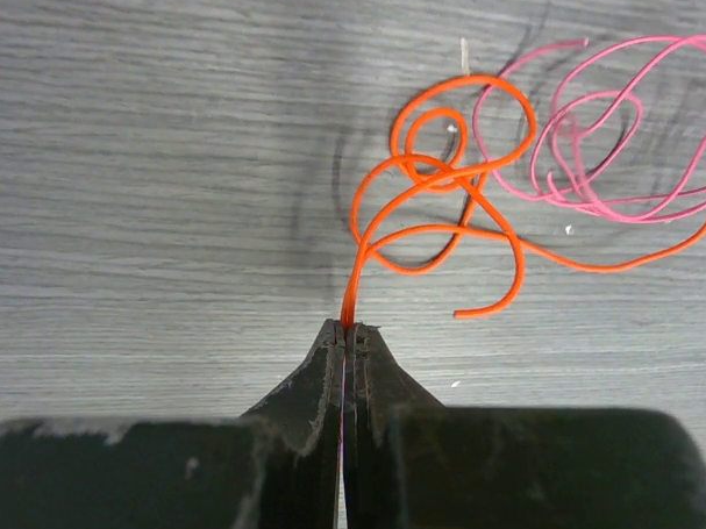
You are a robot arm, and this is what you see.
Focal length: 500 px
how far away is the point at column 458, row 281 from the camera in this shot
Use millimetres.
168
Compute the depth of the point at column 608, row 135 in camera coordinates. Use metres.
0.15
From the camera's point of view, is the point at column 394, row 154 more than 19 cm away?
no
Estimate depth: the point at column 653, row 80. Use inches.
5
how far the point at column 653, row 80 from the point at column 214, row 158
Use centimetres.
12
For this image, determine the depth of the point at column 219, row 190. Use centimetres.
14
